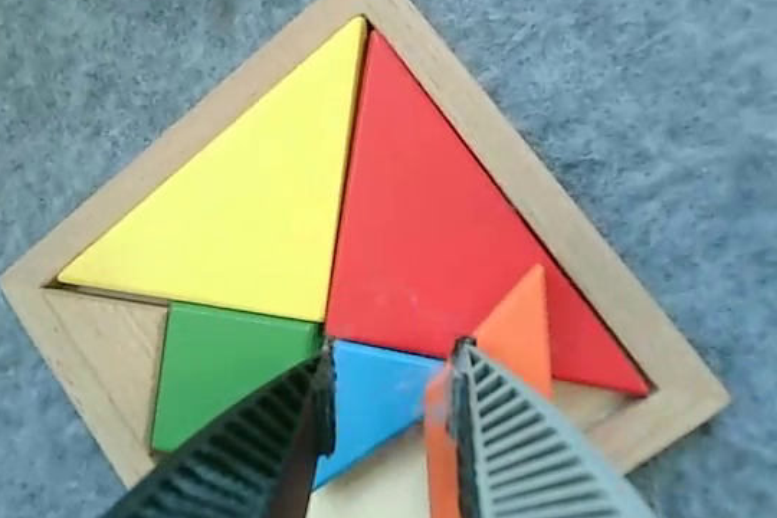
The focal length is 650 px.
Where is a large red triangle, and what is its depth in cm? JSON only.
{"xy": [432, 209], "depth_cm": 13.8}
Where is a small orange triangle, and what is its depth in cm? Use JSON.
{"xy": [518, 330], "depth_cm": 13.1}
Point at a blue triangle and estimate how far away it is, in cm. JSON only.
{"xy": [380, 405], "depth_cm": 14.1}
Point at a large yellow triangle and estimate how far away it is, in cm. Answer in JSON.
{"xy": [238, 196], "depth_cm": 14.7}
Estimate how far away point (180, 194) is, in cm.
15.0
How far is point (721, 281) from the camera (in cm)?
13.5
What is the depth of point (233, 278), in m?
0.147
